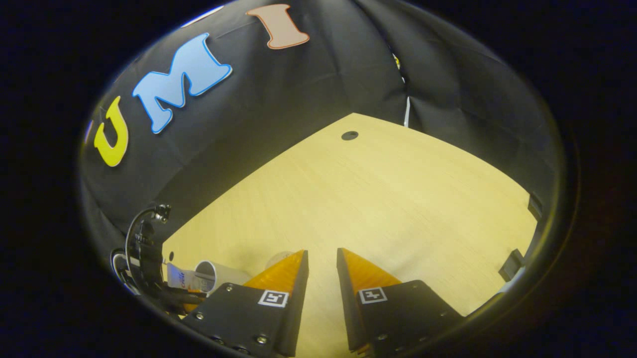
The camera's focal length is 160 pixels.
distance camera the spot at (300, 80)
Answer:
Somewhere near 41.2 cm.
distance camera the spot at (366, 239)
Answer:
Somewhere near 25.4 cm.
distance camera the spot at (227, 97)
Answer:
Somewhere near 35.3 cm.
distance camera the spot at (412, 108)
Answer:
Somewhere near 53.1 cm.
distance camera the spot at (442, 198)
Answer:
Somewhere near 23.3 cm.
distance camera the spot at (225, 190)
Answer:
Somewhere near 57.6 cm.
